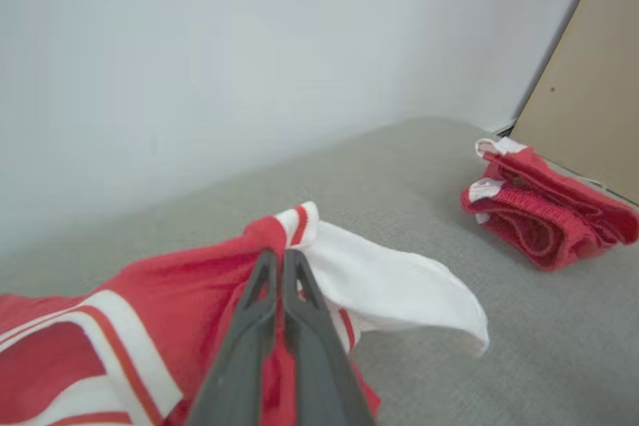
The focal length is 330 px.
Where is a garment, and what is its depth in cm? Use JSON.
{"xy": [562, 223], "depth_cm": 24.6}
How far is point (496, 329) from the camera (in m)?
0.236
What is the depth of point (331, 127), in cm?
59.7
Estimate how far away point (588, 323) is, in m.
0.249
